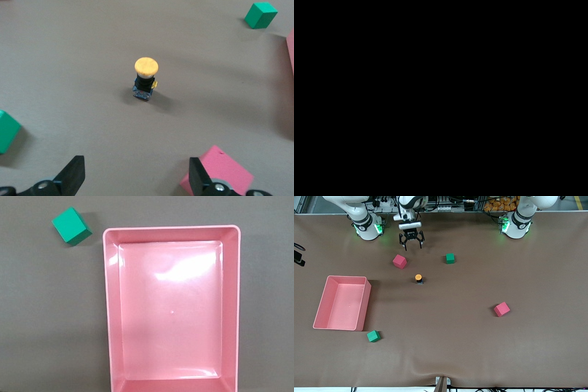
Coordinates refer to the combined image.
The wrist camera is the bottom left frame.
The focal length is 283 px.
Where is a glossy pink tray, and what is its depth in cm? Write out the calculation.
Pixel: (109, 319)
Opposite edges: (107, 315), (239, 312)
Size in the image = √((239 - 107)² + (315 - 312)²) = 132 px
Actual size ≈ 24.6 cm
Depth = focal length × actual size / size in the image = 283 × 24.6 / 132 = 52.7 cm
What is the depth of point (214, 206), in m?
0.57
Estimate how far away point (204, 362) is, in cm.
63.0
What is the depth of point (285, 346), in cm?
62.2
